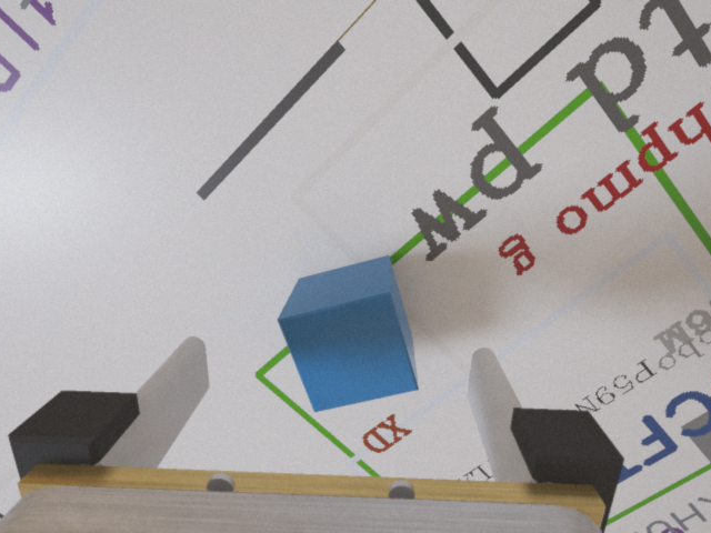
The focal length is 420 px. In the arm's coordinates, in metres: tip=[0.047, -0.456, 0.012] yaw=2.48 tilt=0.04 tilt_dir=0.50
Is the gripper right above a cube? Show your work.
Cube: pixel (350, 335)
Going straight down, the gripper lands at: (342, 347)
Gap right in the image ≈ 0.002 m
Gap up in the image ≈ 0.005 m
Image right, in the arm's axes = (cos(yaw), sin(yaw)) = (cos(2.48), sin(2.48)) = (-0.789, 0.614)
Image up, in the arm's axes = (-sin(yaw), cos(yaw)) = (-0.614, -0.789)
Move = gap right · image right + gap up · image up = 0.002 · (-0.789, 0.614) + 0.005 · (-0.614, -0.789) = (-0.005, -0.003) m
Goal = tip + move = (0.047, -0.456) + (-0.005, -0.003) = (0.042, -0.459) m
Length of the move = √((-0.005)² + (-0.003)²) = 0.006 m
Lined up (within 0.02 m)? 0.006 < 0.02, so yes
